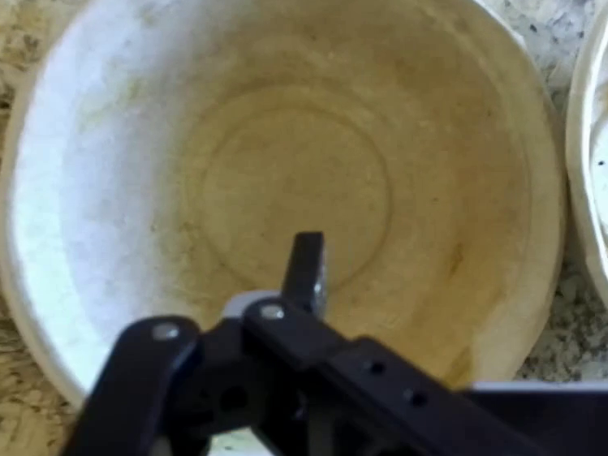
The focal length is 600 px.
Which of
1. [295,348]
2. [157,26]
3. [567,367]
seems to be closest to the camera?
[295,348]

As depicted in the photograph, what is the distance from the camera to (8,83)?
0.827ft

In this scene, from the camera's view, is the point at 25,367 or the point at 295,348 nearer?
the point at 295,348

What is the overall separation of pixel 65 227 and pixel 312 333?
13.7 cm

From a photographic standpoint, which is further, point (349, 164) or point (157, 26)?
point (349, 164)

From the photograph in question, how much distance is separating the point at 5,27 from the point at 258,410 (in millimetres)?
205

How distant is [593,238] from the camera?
0.210 meters

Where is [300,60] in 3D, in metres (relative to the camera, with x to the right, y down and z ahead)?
(-0.001, -0.074, 0.261)

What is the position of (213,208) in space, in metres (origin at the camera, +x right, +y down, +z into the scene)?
(-0.039, -0.009, 0.266)

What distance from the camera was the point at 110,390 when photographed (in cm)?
9.8

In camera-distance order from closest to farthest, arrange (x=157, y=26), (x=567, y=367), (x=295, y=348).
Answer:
(x=295, y=348), (x=157, y=26), (x=567, y=367)

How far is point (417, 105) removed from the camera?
26.6cm

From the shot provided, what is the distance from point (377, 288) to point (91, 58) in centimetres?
15.0

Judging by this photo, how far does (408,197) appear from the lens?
0.274 meters

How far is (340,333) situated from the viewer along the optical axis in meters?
0.100

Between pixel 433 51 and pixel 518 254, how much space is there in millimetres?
92

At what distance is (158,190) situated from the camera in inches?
10.15

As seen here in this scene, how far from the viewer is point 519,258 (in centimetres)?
24.1

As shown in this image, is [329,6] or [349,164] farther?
[349,164]

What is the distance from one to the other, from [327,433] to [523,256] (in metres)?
0.164

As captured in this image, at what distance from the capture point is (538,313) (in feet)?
0.754

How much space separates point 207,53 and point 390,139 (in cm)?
8.9

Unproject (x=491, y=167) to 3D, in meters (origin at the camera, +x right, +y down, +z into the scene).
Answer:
(0.083, -0.027, 0.255)
